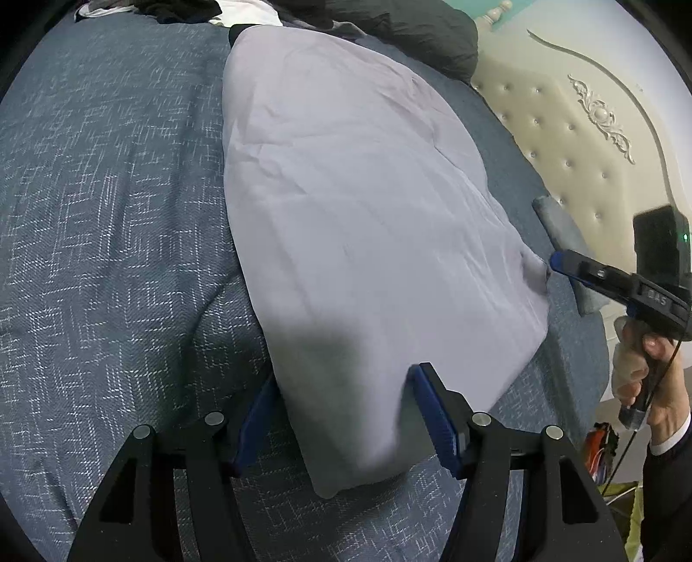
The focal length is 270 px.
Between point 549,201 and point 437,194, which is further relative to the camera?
point 549,201

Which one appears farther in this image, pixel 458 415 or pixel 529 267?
pixel 529 267

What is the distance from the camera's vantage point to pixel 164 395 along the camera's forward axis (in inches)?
3.28

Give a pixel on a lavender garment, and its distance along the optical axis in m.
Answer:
(354,207), 0.142 m

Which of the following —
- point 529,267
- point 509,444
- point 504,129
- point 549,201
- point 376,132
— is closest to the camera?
point 509,444

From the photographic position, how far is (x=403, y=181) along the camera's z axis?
0.16 m

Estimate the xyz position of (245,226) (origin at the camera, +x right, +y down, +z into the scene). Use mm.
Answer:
(-51, -31, 121)

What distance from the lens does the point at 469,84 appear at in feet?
2.49

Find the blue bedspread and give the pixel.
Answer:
[107, 215]

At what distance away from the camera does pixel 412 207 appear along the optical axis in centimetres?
15.8

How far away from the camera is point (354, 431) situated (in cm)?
10.3

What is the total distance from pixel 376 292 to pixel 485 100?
1152mm

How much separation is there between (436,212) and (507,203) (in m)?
0.32

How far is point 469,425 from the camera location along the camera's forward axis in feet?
0.23

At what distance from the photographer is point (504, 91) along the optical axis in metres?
0.69

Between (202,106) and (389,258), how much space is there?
158mm

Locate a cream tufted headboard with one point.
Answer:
(584,142)

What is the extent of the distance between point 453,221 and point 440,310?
72 mm

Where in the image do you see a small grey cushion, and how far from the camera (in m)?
[558, 224], 0.474 m

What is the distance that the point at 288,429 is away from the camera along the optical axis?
0.361 ft

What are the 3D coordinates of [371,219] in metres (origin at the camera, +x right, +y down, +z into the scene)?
(0.013, -0.039, 0.143)
